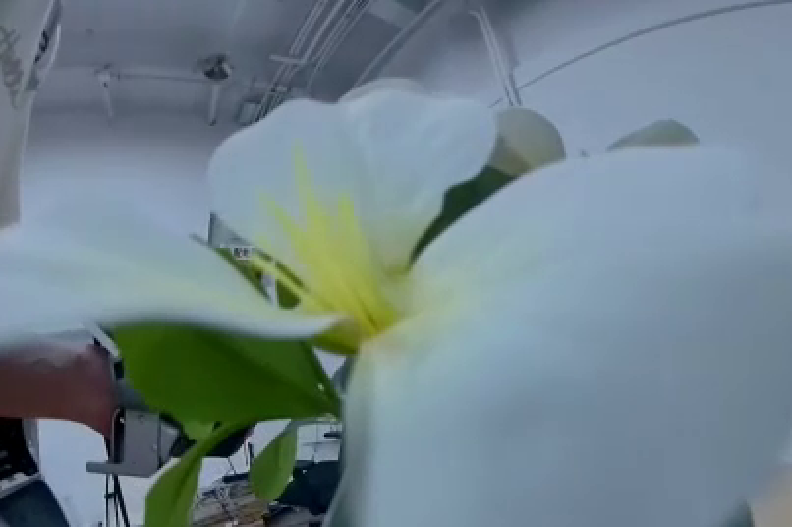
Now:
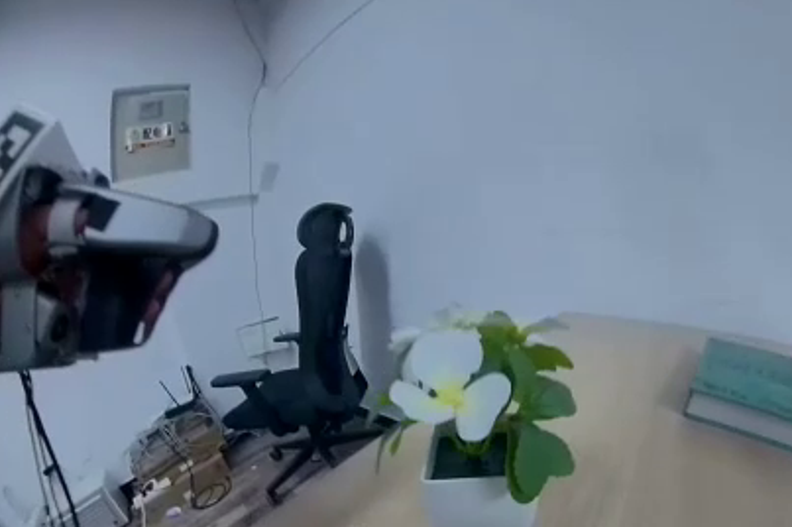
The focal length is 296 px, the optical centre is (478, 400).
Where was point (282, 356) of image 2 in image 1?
[327, 448]
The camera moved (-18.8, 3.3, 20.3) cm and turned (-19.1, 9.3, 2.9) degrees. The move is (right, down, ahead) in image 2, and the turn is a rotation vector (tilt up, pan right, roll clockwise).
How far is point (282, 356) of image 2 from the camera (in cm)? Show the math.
Match in image 1: (327, 448)
Lens distortion: too large to triangulate
Depth ≈ 172.7 cm
